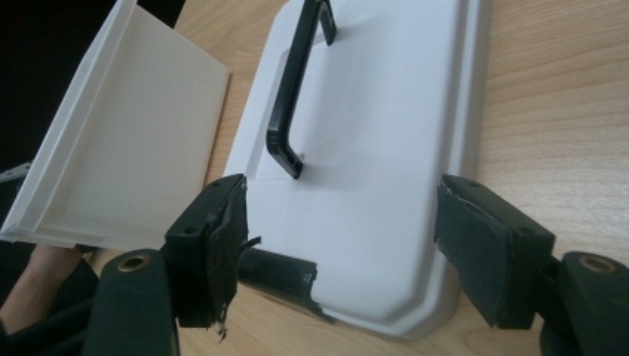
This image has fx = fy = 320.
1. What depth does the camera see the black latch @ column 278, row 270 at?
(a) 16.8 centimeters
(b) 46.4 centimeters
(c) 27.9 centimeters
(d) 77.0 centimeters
a
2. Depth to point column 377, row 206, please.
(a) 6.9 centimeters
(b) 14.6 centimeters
b
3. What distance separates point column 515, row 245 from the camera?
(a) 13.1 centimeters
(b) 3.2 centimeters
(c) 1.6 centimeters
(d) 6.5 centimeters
d
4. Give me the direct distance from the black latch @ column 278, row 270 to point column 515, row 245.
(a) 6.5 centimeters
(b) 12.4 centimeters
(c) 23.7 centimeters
b
